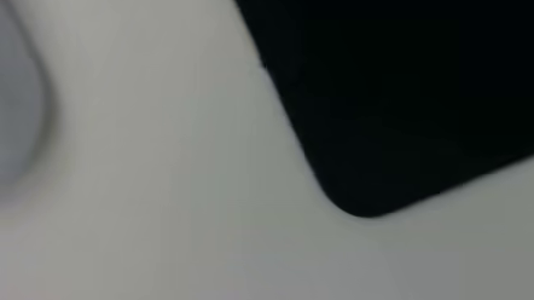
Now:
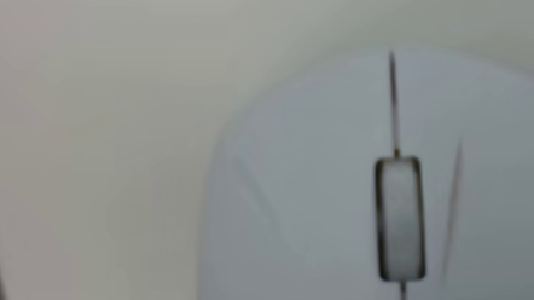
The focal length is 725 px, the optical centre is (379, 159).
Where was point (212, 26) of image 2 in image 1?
out of view
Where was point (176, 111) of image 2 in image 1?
out of view
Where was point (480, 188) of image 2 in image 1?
out of view
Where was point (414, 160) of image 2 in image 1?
out of view
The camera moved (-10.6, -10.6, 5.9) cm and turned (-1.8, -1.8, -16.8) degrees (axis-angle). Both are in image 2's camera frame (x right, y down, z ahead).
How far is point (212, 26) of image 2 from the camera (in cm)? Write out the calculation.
In image 1: out of view, so can't triangulate
Estimated depth ~ 14.3 cm
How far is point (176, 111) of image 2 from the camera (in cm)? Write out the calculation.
In image 1: out of view, so can't triangulate
Estimated depth ~ 14.6 cm
